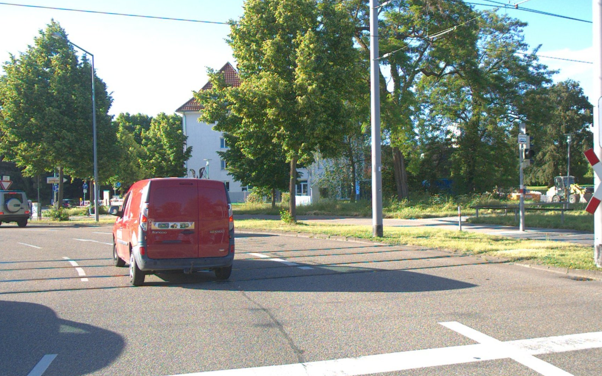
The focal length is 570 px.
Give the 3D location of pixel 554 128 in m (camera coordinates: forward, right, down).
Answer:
(37.36, 16.84, -3.78)

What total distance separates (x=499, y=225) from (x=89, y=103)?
25.7 meters

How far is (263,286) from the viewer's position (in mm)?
9346

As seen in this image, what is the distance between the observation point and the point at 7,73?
3686 centimetres

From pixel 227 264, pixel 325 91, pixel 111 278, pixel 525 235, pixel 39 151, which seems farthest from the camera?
pixel 39 151

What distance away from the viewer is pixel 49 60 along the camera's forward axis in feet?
120

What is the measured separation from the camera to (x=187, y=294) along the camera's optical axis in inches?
346

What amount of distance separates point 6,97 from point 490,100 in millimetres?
29932

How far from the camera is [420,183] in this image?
43563 mm

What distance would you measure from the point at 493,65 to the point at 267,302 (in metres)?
35.4

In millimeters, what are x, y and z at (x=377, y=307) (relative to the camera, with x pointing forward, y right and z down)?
(7510, 1023, 1516)

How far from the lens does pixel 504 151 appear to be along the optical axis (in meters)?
39.0

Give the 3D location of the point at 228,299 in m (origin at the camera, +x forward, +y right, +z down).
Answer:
(8.29, -1.05, 1.54)

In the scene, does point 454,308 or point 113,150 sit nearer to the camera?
point 454,308

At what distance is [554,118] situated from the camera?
37148 mm

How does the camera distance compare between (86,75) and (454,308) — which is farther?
(86,75)

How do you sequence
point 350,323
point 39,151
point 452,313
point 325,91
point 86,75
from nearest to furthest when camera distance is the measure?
1. point 350,323
2. point 452,313
3. point 325,91
4. point 86,75
5. point 39,151

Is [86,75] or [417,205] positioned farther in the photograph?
[86,75]

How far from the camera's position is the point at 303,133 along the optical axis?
77.6ft

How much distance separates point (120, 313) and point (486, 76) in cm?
3546

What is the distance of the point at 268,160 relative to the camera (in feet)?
131

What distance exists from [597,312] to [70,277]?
8762 millimetres

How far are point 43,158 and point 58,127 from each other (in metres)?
7.07
